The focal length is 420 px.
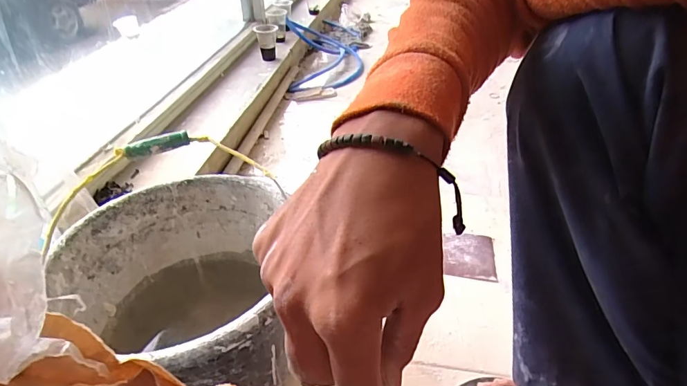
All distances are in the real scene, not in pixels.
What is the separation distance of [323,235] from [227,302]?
498 millimetres

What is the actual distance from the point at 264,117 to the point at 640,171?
0.976 m

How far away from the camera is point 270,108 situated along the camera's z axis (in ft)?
3.851

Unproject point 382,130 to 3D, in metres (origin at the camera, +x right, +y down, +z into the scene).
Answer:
(0.019, -0.030, 0.202)

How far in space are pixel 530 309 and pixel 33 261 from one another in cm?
38.2

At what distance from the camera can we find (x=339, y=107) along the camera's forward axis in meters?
1.216

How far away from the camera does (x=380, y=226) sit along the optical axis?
18.3 cm

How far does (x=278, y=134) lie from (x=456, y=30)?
2.890 ft

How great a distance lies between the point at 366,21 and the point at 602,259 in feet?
5.517

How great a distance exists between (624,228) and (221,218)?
0.464 metres

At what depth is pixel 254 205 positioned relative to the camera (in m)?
0.551

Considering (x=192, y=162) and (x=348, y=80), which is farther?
(x=348, y=80)

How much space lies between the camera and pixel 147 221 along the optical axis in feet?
1.799

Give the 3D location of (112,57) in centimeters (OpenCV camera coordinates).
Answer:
(-83.2, -48.7, 150.7)

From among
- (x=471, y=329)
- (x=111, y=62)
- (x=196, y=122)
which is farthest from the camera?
(x=111, y=62)

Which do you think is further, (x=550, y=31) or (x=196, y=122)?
(x=196, y=122)

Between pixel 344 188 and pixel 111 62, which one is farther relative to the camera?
pixel 111 62

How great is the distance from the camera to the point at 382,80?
0.780 feet

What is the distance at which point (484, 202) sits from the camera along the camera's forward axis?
871 mm

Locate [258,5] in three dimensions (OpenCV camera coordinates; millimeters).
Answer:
(-304, -670, 1493)

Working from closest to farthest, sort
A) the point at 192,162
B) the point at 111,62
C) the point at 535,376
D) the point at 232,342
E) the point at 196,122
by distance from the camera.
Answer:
1. the point at 232,342
2. the point at 535,376
3. the point at 192,162
4. the point at 196,122
5. the point at 111,62

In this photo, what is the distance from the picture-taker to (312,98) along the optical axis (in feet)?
4.142

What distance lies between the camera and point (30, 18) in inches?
24.84
